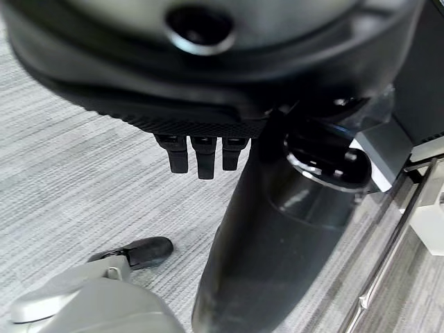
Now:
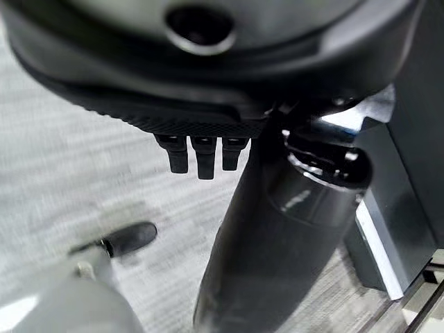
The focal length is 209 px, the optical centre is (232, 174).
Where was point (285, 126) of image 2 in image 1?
on the gripper
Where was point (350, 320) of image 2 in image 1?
[362, 229]
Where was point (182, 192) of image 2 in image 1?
hidden
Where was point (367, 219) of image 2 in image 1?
hidden
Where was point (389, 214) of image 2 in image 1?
hidden
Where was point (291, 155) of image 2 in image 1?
on the gripper
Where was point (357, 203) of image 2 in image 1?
on the gripper
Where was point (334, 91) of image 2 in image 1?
on the gripper
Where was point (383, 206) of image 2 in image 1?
hidden
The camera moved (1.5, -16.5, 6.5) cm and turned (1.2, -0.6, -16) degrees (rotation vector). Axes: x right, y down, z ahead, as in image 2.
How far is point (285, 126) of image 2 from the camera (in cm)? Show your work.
Match in image 1: it moves with the camera, so can't triangulate
Depth ~ 7.1 cm
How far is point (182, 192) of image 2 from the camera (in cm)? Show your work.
Match in image 1: hidden, so can't triangulate
Depth ~ 63.6 cm
